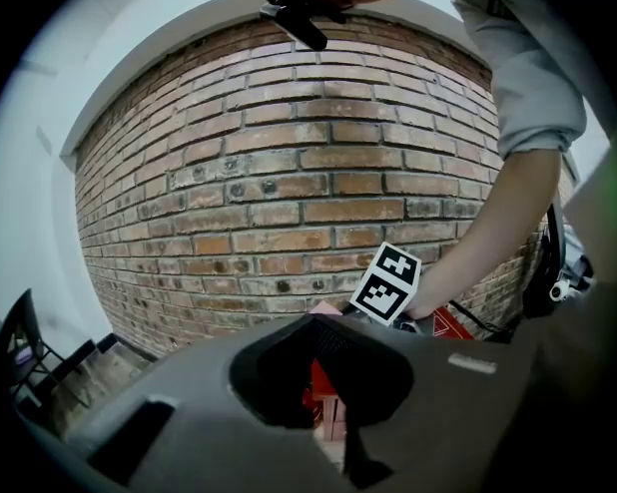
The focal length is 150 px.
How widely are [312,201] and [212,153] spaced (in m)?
0.28

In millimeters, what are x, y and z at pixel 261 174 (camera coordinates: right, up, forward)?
(-105, 161, 305)

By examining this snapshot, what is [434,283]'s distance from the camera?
171 mm

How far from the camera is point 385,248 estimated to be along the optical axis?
0.648 ft

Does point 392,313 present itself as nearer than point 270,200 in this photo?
Yes

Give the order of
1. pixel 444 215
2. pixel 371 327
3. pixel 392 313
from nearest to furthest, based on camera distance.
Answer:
pixel 371 327, pixel 392 313, pixel 444 215

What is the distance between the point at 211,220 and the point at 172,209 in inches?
5.60

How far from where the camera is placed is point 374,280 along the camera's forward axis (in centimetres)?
17.4

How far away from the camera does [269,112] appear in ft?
0.87

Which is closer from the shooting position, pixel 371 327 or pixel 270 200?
pixel 371 327

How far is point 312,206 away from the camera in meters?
0.32

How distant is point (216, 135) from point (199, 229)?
0.785ft

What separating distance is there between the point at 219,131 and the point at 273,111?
13.9cm

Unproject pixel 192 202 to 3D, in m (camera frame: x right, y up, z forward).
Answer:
(-0.298, 0.113, 0.320)

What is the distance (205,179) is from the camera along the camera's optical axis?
12.04 inches

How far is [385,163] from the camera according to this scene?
0.950 feet

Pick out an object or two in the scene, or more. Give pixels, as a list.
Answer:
- red box (315, 388)

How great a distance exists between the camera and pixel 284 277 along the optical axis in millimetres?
363
